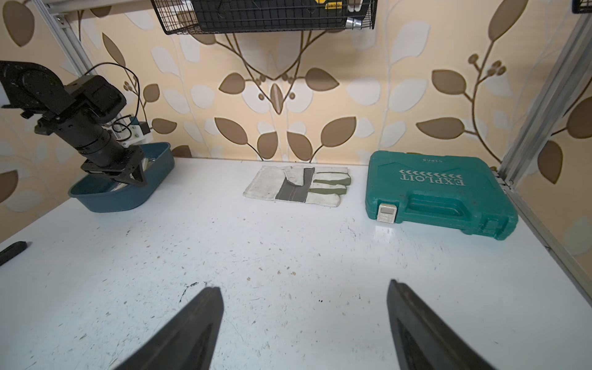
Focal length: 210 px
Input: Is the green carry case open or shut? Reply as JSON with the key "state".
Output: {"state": "shut"}
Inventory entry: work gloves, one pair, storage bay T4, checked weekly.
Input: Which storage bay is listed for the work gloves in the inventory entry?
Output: Bay T4
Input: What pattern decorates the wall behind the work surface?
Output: Leaves and branches
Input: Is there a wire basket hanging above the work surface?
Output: Yes, there is
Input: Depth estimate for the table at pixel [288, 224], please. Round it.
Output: 44 cm
